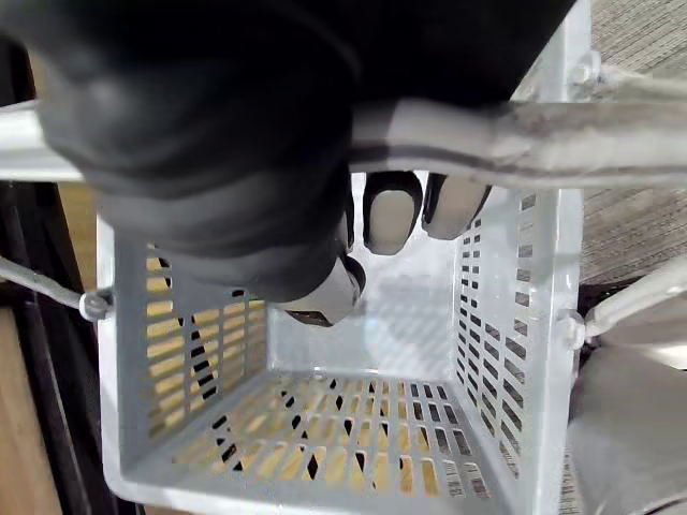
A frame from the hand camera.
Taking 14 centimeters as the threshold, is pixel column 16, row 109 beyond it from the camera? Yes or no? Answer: No
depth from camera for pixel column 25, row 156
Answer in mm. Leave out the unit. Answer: 68
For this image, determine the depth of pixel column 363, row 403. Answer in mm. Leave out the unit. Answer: 293
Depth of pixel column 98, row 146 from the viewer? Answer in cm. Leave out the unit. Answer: 4.2
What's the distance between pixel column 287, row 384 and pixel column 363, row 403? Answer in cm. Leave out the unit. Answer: 8.1
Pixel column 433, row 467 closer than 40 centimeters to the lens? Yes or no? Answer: Yes
